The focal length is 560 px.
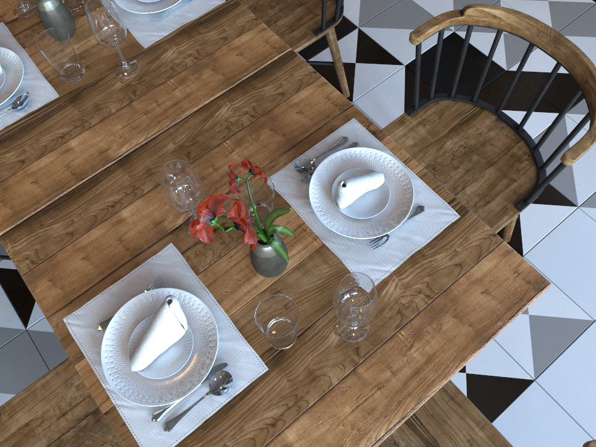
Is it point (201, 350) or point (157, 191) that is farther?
point (157, 191)

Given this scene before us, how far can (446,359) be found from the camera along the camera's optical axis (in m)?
1.09

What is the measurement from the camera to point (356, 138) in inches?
52.1

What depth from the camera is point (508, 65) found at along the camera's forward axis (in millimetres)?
2365

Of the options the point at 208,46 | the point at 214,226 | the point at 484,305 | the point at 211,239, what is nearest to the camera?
the point at 211,239

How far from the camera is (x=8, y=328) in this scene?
1.96 meters

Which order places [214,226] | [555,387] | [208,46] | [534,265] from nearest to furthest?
[214,226] < [208,46] < [555,387] < [534,265]

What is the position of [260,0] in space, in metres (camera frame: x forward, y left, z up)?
(1.95, 0.13, 0.79)

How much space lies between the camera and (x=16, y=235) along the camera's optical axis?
1.25m

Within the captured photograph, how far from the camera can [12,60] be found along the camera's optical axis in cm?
147

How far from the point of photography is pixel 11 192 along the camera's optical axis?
130 cm

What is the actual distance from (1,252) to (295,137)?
1370 mm

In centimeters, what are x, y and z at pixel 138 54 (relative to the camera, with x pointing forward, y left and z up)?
(147, 43, 45)

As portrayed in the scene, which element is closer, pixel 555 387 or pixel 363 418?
pixel 363 418

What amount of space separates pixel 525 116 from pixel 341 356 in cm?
94

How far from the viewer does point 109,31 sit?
4.23 ft

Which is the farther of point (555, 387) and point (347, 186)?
point (555, 387)

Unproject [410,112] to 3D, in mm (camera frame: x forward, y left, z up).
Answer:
(1689, -343, 339)

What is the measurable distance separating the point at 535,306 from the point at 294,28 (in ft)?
4.10

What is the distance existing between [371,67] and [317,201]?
4.40 ft

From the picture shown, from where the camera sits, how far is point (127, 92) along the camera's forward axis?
1418 millimetres

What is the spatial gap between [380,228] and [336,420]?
0.40 metres

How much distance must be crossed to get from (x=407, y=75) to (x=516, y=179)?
3.11 feet
